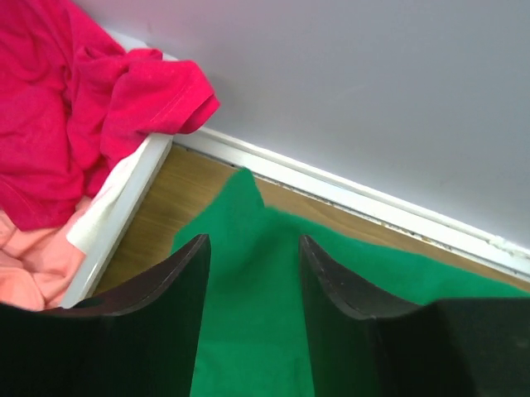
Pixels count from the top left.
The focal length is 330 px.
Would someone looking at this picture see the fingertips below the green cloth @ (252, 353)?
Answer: no
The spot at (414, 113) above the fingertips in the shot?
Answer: yes
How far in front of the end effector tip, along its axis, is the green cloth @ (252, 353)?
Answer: 0.007 meters
